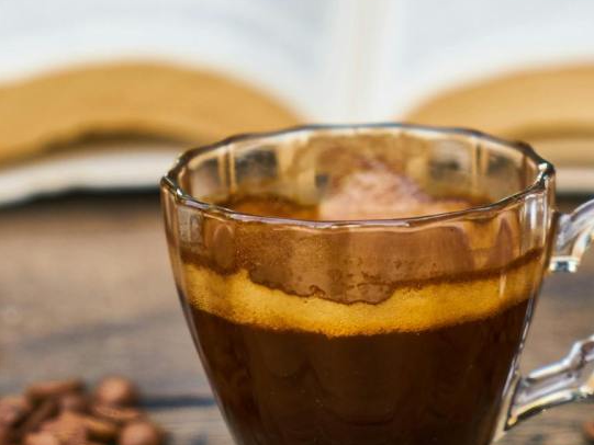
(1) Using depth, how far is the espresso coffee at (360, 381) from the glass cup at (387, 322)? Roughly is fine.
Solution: Roughly 11 millimeters.
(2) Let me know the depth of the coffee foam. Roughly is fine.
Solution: It's 360 millimeters away.
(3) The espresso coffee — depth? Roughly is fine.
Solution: It's about 366 millimeters away.
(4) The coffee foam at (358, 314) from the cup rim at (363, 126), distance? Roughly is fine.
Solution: That's roughly 52 millimeters.
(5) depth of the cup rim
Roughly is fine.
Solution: About 403 millimeters.
